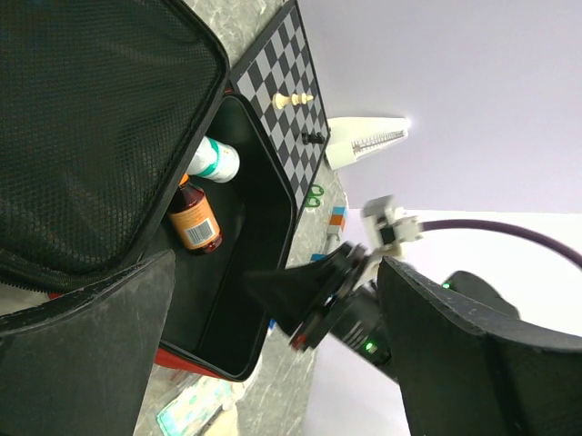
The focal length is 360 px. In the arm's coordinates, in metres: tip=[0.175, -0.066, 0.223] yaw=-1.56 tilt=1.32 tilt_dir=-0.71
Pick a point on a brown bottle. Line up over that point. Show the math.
Brown bottle: at (191, 213)
Going straight down, the gripper lands at: (59, 244)
Error right in the image ≈ 0.163 m
Error up in the image ≈ 0.009 m
Image right, in the arm's axes = (cos(yaw), sin(yaw)) = (cos(-1.56), sin(-1.56)) = (0.011, -1.000)
Image up, in the arm's axes = (-sin(yaw), cos(yaw)) = (1.000, 0.011)
Move = error right × image right + error up × image up = 0.163 × (0.011, -1.000) + 0.009 × (1.000, 0.011) = (0.011, -0.163) m
Goal = tip + move = (0.175, -0.066) + (0.011, -0.163) = (0.186, -0.229) m
Length of the move = √(0.011² + (-0.163)²) = 0.163 m
Already lined up (within 0.02 m)? 0.163 ≥ 0.02, so no
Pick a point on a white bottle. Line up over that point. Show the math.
White bottle: at (215, 163)
Going straight down, the gripper lands at: (59, 244)
Error right in the image ≈ 0.200 m
Error up in the image ≈ 0.064 m
Image right, in the arm's axes = (cos(yaw), sin(yaw)) = (cos(-1.56), sin(-1.56)) = (0.011, -1.000)
Image up, in the arm's axes = (-sin(yaw), cos(yaw)) = (1.000, 0.011)
Move = error right × image right + error up × image up = 0.200 × (0.011, -1.000) + 0.064 × (1.000, 0.011) = (0.066, -0.199) m
Goal = tip + move = (0.175, -0.066) + (0.066, -0.199) = (0.241, -0.265) m
Length of the move = √(0.066² + (-0.199)²) = 0.210 m
Already lined up (within 0.02 m)? 0.210 ≥ 0.02, so no
